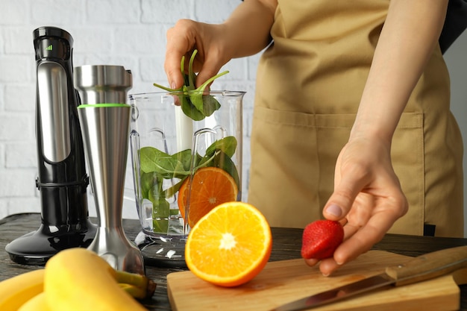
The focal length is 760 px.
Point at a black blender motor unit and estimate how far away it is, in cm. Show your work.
Position in the image: (57, 156)
Opposite edges: (52, 255), (57, 29)
Size in the image = sqrt((57 - 52)**2 + (255 - 29)**2) = 226 px
True size ~ 24.2 cm
Distance = focal length * true size / size in the image = 760 * 24.2 / 226 = 81.4 cm
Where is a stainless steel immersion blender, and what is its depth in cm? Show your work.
Position in the image: (107, 157)
Opposite edges: (100, 66), (118, 269)
Size in the image = sqrt((118 - 100)**2 + (269 - 66)**2) = 204 px
True size ~ 18.3 cm
Distance = focal length * true size / size in the image = 760 * 18.3 / 204 = 68.2 cm
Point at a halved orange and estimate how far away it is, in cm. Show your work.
Position in the image: (229, 244)
Opposite edges: (192, 272), (265, 218)
Size in the image = sqrt((265 - 192)**2 + (272 - 218)**2) = 91 px
True size ~ 8.5 cm
Distance = focal length * true size / size in the image = 760 * 8.5 / 91 = 71.0 cm
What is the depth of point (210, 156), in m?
0.790
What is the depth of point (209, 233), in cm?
72.7
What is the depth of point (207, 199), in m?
0.791
